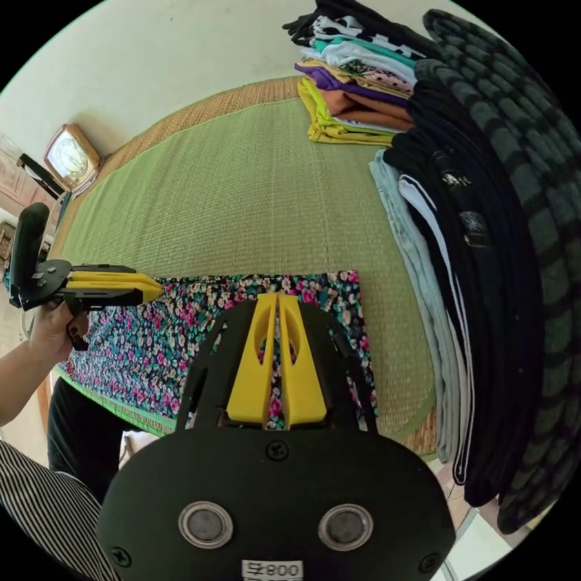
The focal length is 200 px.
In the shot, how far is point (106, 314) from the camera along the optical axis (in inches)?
11.50

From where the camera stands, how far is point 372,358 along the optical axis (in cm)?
20.6

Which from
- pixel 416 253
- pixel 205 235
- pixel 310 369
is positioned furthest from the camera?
pixel 205 235

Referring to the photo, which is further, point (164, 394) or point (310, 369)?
point (164, 394)

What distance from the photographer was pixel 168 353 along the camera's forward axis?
244 mm

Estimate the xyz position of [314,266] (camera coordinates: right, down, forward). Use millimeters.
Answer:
(30, -31, 250)

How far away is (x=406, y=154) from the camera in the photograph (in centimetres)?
17.2

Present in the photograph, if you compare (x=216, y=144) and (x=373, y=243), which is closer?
(x=373, y=243)

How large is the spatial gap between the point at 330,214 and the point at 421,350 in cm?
21.6

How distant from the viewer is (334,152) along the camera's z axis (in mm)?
310

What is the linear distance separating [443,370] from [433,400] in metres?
0.04

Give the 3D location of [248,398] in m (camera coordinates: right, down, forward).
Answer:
(-0.015, 0.038, 0.062)

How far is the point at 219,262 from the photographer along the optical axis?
0.28m

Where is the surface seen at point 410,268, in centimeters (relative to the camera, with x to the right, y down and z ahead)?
(15.2, -3.0, 22.3)

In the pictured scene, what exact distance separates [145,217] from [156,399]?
38.3 centimetres

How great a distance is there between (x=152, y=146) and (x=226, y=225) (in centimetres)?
58.4

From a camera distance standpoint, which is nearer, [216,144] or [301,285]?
[301,285]

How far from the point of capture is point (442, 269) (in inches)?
6.24

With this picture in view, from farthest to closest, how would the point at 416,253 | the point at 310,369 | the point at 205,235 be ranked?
the point at 205,235 → the point at 416,253 → the point at 310,369

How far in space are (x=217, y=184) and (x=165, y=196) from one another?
0.14 m

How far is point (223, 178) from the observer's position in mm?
336

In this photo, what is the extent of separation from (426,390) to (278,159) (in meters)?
0.43

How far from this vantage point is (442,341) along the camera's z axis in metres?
0.18
